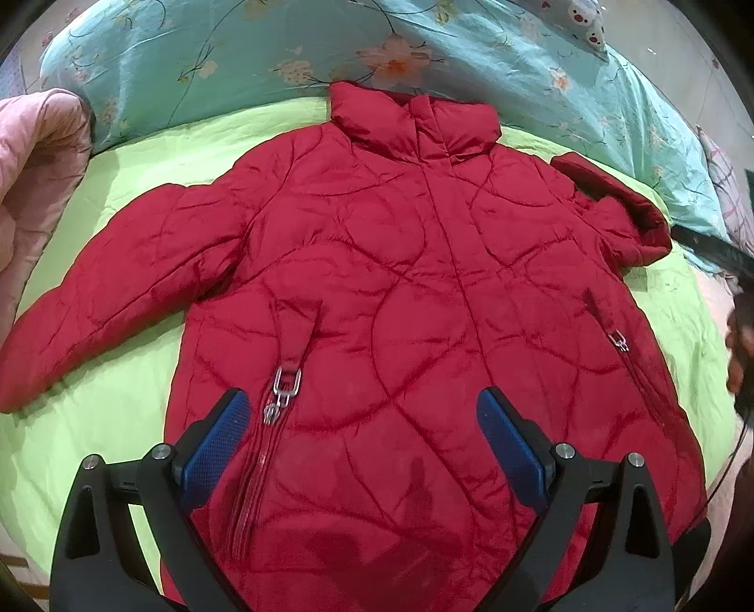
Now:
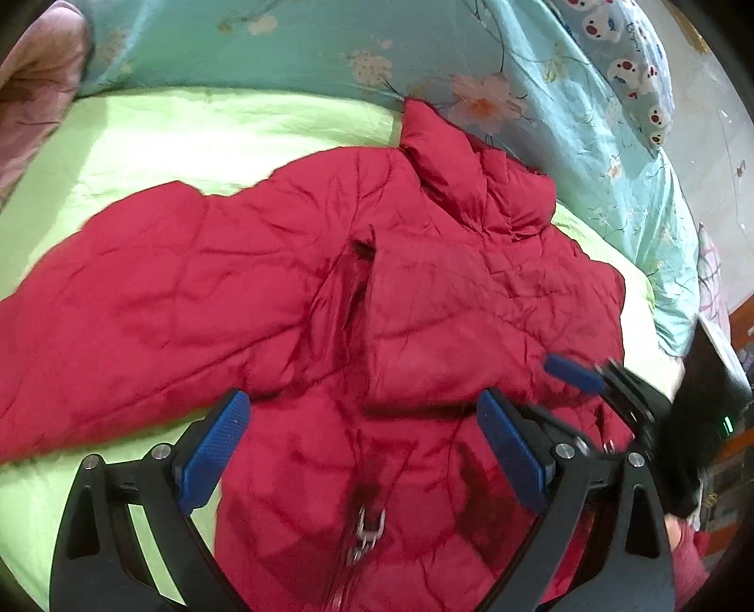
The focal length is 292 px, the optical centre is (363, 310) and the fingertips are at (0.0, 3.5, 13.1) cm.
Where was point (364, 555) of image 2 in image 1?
[281, 412]
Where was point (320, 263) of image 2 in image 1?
[257, 202]
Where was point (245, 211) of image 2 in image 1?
[211, 187]
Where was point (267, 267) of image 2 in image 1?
[218, 209]
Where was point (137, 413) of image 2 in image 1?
[134, 308]
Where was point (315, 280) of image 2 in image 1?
[252, 211]
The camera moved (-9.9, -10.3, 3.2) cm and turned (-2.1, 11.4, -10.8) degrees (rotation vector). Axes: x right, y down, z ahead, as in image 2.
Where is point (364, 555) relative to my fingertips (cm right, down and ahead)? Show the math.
In image 1: (281, 412)
Lens distortion: too large to triangulate
Depth ≈ 13.1 cm
Right of the camera ≈ 0.1 cm
Down from the camera ≈ 15.1 cm
Offset = (right, down, depth) - fingertips = (0.1, 15.1, 13.1) - (0.0, 3.5, 13.1) = (0.1, 11.6, 0.0) cm
Between the fingers? no
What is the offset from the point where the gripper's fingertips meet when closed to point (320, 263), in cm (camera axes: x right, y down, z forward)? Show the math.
In image 1: (257, 202)
Lens distortion: too large to triangulate
Depth ≈ 19.6 cm
Right of the camera = (x - centre x) · depth / focal length = (320 - 363) · 19.6 / 292 = -2.9 cm
Down from the camera = (y - centre y) · depth / focal length = (263 - 310) · 19.6 / 292 = -3.2 cm
Offset = (right, down, depth) - fingertips = (-2.9, -3.2, 19.6) - (0.0, 3.5, 13.1) = (-2.9, -6.7, 6.5) cm
Between the fingers? no
